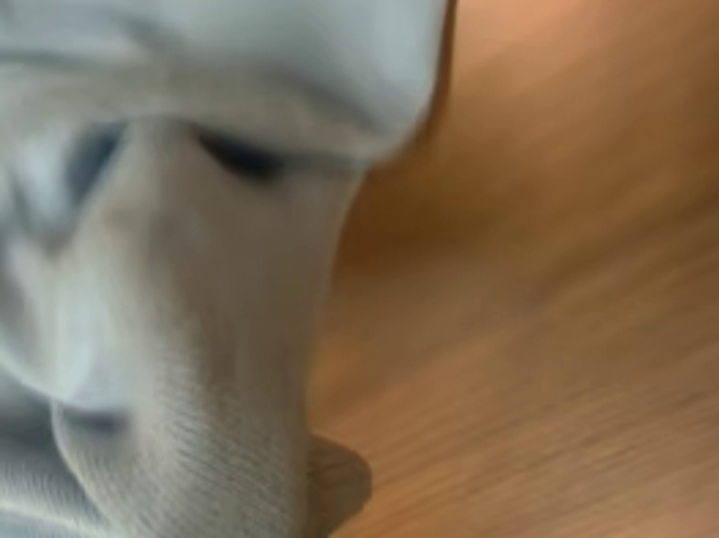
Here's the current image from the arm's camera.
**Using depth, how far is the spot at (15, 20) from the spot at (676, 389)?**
The Euclidean distance from the spot at (15, 20) to the spot at (676, 389) measures 163 millimeters.

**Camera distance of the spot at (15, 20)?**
From the viewpoint of this photo, the spot at (15, 20) is 191 millimeters away.

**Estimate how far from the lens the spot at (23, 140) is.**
The spot at (23, 140) lies at roughly 191 millimeters from the camera.

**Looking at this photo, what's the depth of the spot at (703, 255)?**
The camera is separated from the spot at (703, 255) by 177 millimeters.

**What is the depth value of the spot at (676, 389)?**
The scene depth at the spot at (676, 389) is 189 millimeters.

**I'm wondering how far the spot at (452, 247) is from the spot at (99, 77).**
The Euclidean distance from the spot at (99, 77) to the spot at (452, 247) measures 85 millimeters.

